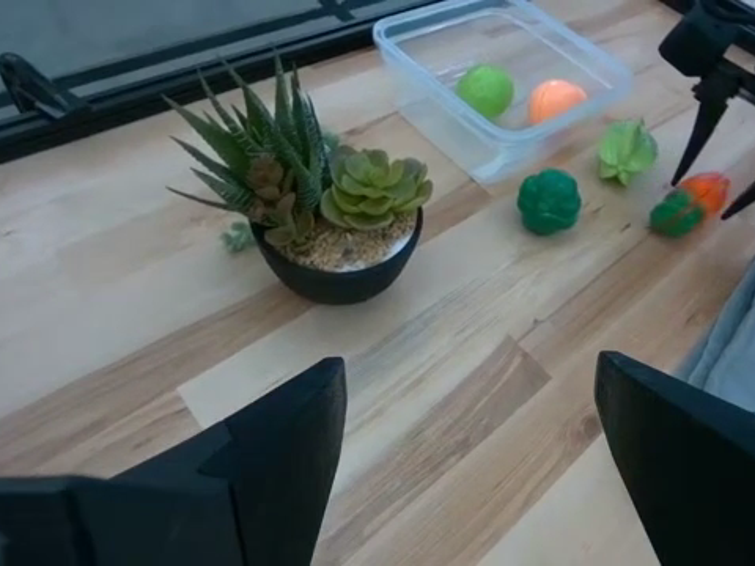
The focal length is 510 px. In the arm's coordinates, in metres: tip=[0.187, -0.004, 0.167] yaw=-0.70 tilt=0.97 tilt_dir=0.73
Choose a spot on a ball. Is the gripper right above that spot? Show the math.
Ball: at (485, 87)
Going straight down, the gripper lands at: (369, 529)
Error right in the picture ≈ 0.075 m
Error up in the picture ≈ 0.340 m
Picture right, in the arm's axes = (cos(yaw), sin(yaw)) = (cos(-0.70), sin(-0.70)) = (0.765, -0.644)
Picture up, in the arm's axes = (-sin(yaw), cos(yaw)) = (0.644, 0.765)
Move = error right × picture right + error up × picture up = 0.075 × (0.765, -0.644) + 0.340 × (0.644, 0.765) = (0.276, 0.212) m
Goal = tip + move = (0.187, -0.004) + (0.276, 0.212) = (0.463, 0.208) m
Distance to move = √(0.276² + 0.212²) = 0.348 m
Lined up (within 0.02 m)? 0.348 ≥ 0.02, so no
